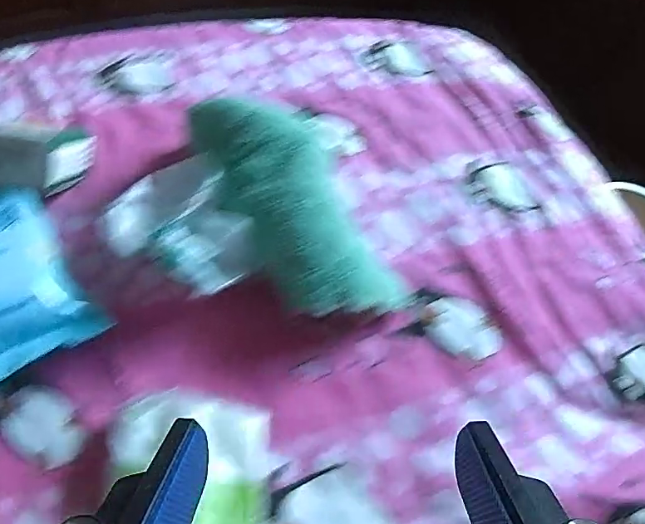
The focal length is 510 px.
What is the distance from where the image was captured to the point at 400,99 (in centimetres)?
33.6

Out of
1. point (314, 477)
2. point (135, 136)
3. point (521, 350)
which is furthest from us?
point (135, 136)

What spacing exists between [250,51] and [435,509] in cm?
30.5

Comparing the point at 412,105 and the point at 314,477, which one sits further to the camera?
the point at 412,105

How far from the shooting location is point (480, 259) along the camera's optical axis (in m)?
0.27

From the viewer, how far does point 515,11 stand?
137.6 centimetres

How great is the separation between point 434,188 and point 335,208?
0.10 m

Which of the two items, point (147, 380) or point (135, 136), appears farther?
point (135, 136)

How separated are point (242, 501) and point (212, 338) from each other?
0.247ft

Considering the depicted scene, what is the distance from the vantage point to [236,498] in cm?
15.6

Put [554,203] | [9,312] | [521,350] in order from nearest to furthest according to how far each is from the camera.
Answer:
[9,312] → [521,350] → [554,203]

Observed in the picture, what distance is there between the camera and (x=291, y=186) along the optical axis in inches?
8.52

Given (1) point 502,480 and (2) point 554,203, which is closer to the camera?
(1) point 502,480

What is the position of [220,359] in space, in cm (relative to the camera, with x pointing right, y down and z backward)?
(-4.2, 4.0, -20.6)

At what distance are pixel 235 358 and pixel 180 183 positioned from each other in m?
0.08

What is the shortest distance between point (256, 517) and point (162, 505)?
0.279 ft

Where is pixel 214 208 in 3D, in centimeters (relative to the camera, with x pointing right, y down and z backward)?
(-4.5, -2.3, -21.3)

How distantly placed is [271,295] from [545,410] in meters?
0.14

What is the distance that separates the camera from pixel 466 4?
1463 mm

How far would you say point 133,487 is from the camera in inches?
3.44

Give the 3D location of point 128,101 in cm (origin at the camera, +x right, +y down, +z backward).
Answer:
(-11.6, -9.9, -28.4)

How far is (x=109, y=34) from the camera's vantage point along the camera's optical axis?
32.5cm

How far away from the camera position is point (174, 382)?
0.644 feet
